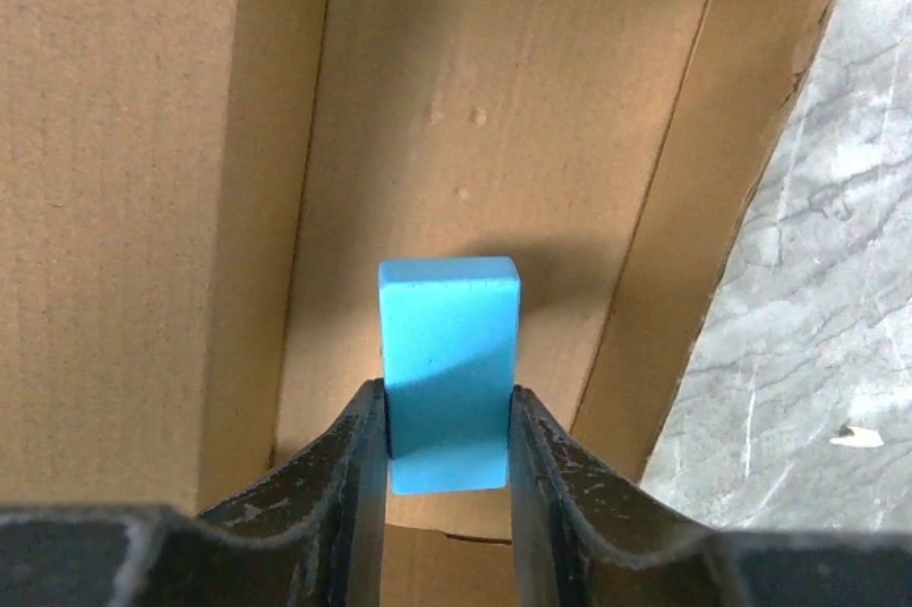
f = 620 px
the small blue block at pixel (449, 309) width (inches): 1.1
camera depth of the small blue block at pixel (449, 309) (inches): 5.0
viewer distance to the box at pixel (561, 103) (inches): 6.1
